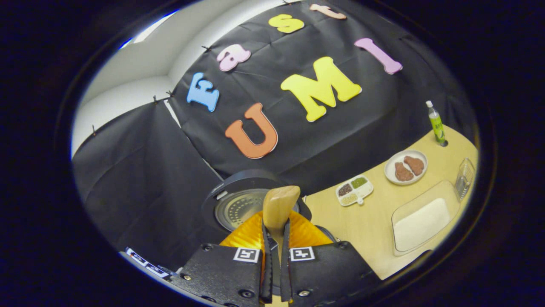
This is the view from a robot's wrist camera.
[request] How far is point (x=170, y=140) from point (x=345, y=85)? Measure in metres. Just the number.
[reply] 1.163
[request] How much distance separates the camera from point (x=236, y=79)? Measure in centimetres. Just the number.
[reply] 69.5
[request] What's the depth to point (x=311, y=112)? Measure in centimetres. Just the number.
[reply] 66.4
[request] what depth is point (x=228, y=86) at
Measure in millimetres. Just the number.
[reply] 719
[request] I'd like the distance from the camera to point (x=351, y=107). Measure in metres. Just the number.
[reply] 0.583
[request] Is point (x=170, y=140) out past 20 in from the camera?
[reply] yes
